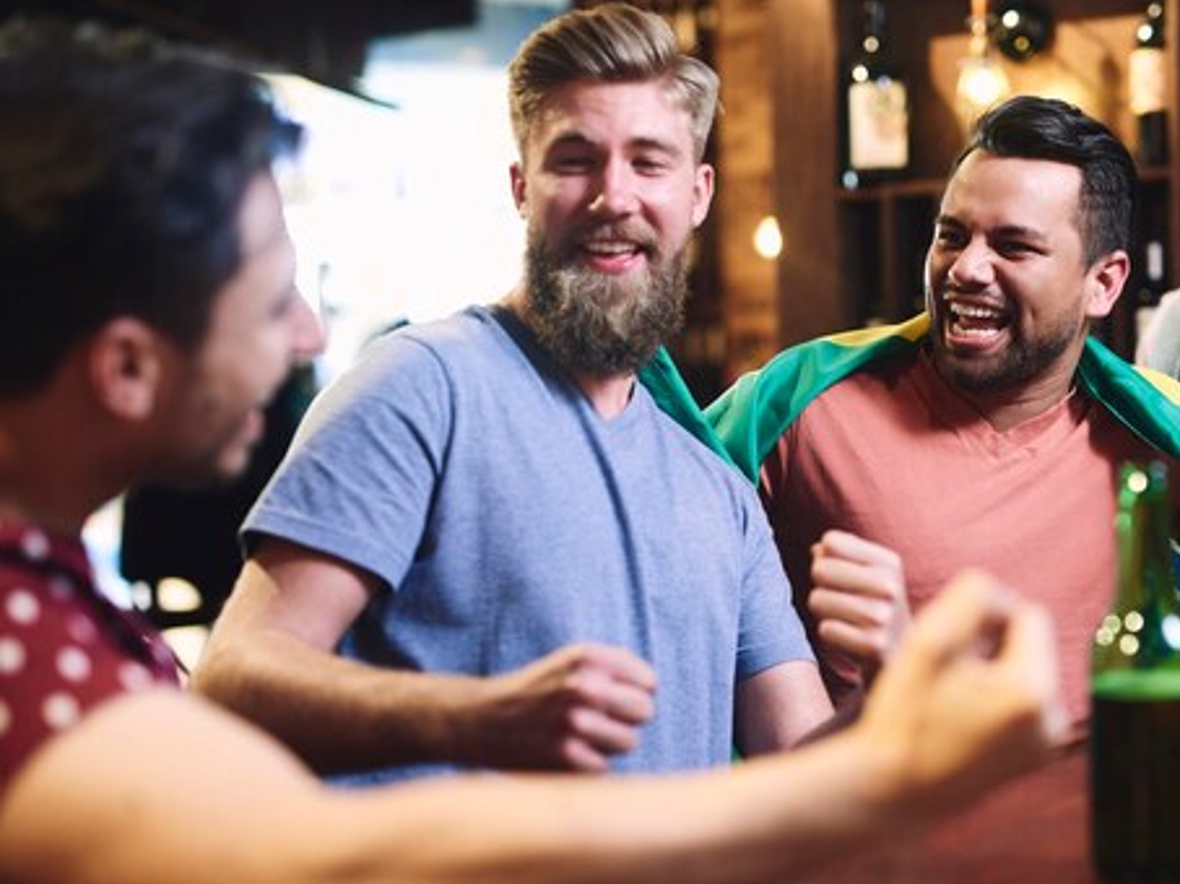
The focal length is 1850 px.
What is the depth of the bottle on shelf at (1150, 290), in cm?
430.1
